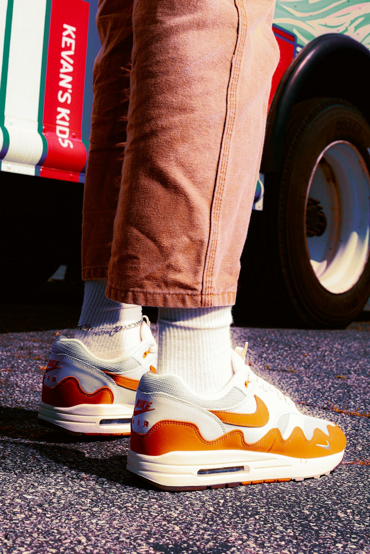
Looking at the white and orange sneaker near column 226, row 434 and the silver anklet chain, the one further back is the silver anklet chain.
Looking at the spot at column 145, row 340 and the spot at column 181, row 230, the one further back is the spot at column 145, row 340.
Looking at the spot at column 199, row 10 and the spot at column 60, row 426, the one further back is the spot at column 60, row 426.
